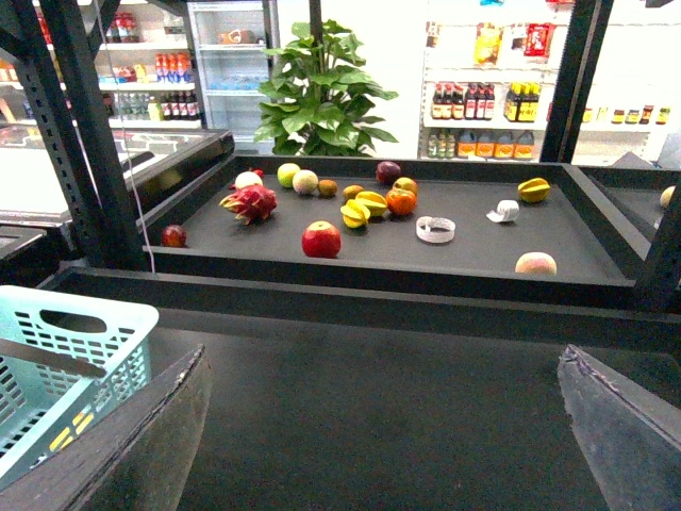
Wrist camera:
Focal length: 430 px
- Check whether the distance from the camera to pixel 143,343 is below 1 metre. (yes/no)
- yes
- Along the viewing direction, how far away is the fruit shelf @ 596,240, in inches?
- About 44.2 inches from the camera.
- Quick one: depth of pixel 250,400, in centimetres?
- The camera is 66.1 centimetres from pixel 250,400.
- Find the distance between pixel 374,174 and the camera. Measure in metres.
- Pixel 374,174 sits about 1.545 metres away.
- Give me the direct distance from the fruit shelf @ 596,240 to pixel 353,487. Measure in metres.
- Roughly 0.949 metres.
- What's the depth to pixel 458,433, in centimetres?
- That's 60.9 centimetres.
